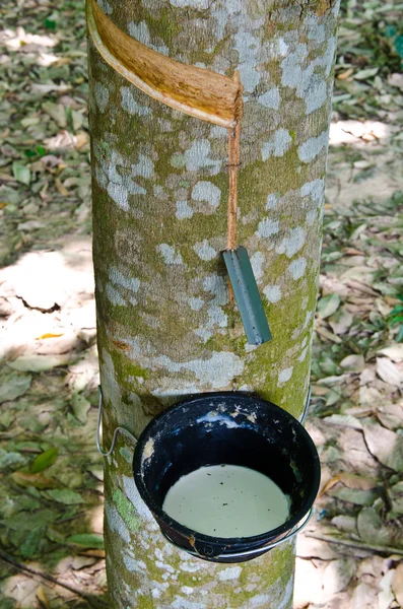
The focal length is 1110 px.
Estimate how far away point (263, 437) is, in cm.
88.7
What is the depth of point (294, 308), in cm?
88.4
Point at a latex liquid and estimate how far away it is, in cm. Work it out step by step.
Location: (227, 501)
Edges: (165, 497), (288, 505)
Size in pixels = √((288 - 165)² + (505 - 497)²) = 123 px
True size ≈ 9.7 cm
Distance from the camera = focal length × true size / size in pixels = 1110 × 9.7 / 123 = 87.5 cm
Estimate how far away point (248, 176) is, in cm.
80.0
